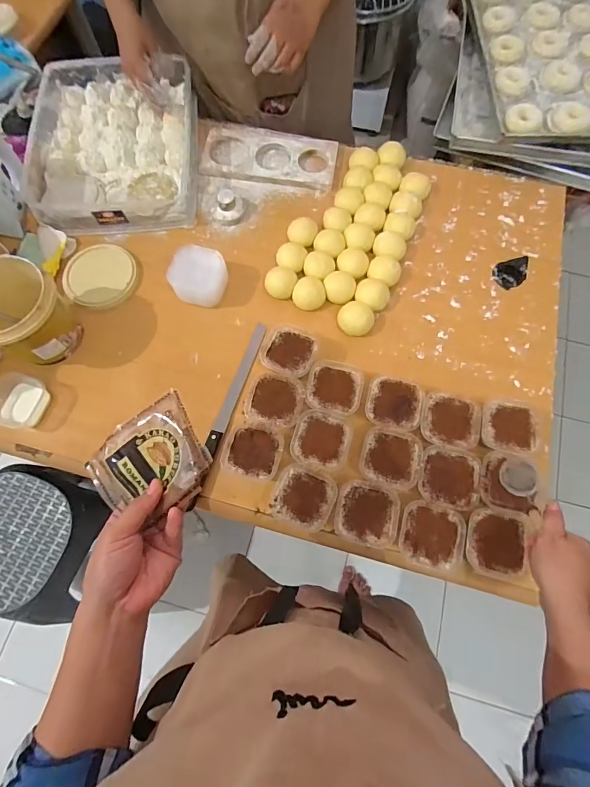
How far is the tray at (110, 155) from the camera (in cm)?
75.1
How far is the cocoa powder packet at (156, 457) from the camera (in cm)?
35.5
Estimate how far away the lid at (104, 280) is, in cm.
68.4
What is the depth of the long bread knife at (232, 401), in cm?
60.9
